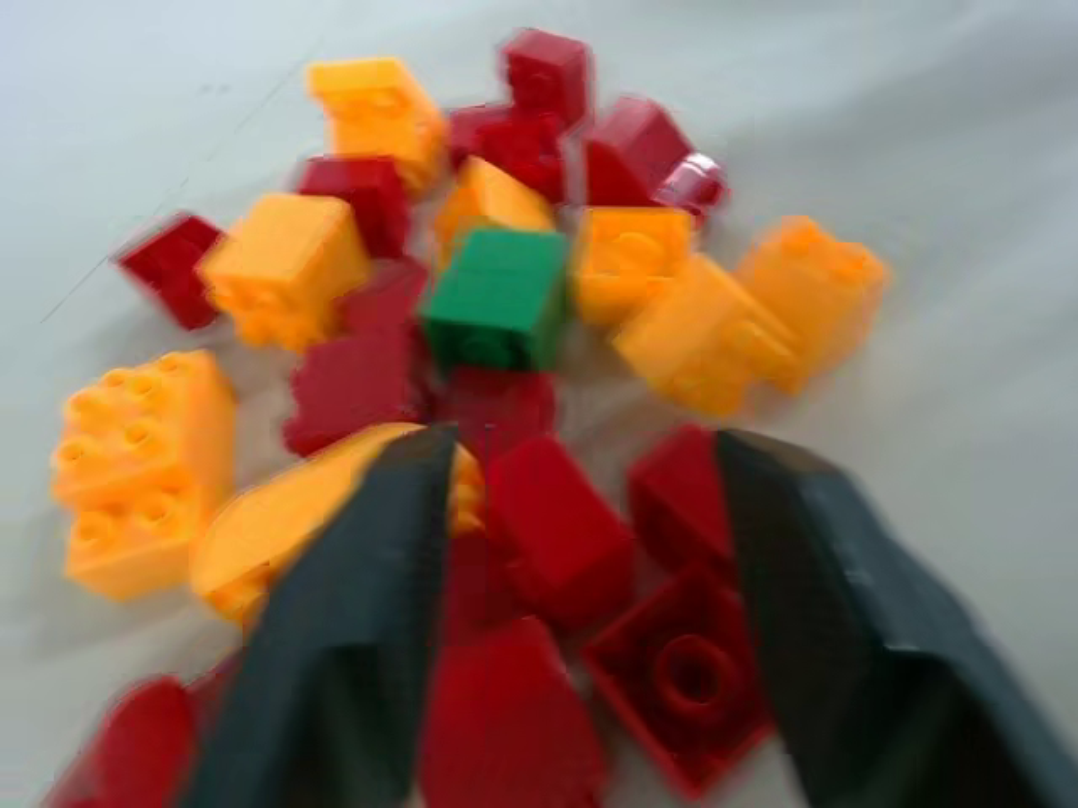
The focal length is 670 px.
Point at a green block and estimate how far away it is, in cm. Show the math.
Position in the image: (496, 307)
Edge pixels: (429, 297), (565, 301)
Apparent size = √((565 − 429)² + (301 − 297)²) = 136 px
Actual size ≈ 3.5 cm
Depth = focal length × actual size / apparent size = 670 × 3.5 / 136 = 17.2 cm
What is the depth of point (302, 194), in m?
0.206
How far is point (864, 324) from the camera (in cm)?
17.1
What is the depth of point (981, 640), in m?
0.063
